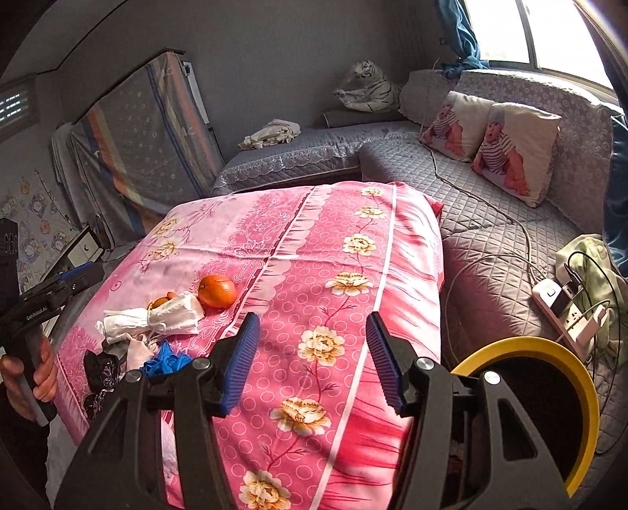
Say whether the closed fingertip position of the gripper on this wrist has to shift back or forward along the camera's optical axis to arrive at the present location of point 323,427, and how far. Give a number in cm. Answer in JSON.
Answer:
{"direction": "forward", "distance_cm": 4.5}

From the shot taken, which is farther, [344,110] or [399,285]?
[344,110]

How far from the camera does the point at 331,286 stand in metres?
0.30

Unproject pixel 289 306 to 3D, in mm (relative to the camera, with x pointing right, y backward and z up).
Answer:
(-30, -301, -65)

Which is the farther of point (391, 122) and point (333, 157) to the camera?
point (391, 122)

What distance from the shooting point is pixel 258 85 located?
1.83m

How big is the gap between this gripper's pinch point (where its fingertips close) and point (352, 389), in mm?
121

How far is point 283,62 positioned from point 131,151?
1653mm

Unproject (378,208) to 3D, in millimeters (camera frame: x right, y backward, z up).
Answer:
(121, -430, 87)

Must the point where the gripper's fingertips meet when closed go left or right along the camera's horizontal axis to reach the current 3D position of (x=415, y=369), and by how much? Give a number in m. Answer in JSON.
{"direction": "right", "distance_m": 0.035}

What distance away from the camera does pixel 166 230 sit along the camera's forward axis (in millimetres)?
600

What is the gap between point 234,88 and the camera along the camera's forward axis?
1.83 meters

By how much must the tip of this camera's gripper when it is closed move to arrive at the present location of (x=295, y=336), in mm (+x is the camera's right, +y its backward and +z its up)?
(-22, -132, -55)

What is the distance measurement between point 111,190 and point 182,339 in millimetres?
2579

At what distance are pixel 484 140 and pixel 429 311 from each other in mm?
912

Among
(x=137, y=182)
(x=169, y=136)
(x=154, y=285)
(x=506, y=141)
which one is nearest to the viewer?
(x=154, y=285)

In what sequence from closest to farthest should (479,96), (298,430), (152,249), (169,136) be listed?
(298,430) < (152,249) < (479,96) < (169,136)

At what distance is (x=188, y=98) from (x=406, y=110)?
6.174ft

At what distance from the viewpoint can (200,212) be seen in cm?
61.6

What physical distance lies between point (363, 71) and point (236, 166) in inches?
52.41

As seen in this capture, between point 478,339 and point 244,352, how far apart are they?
1.590ft

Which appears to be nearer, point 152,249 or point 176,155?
point 152,249

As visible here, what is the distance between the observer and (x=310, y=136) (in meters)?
1.74

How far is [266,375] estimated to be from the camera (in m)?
0.23

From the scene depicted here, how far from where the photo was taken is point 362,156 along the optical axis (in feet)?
4.20

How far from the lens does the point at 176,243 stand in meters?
0.52

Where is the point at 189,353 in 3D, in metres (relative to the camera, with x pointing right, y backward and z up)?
(-0.166, -0.273, -0.132)
